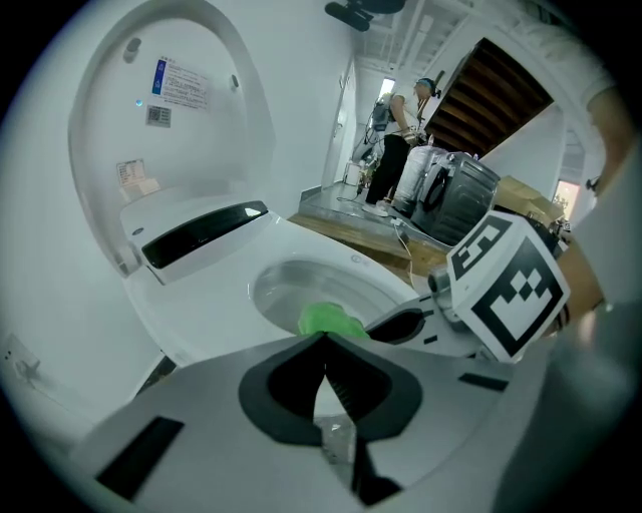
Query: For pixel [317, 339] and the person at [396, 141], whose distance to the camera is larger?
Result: Farther: the person at [396, 141]
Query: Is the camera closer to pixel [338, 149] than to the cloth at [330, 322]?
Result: Nope.
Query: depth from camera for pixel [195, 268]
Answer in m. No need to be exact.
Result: 0.18 m, roughly.
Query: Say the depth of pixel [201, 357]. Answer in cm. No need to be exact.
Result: 12 cm, roughly.
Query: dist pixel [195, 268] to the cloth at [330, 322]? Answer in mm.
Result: My estimate is 205 mm.
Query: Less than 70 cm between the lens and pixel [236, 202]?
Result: Yep.
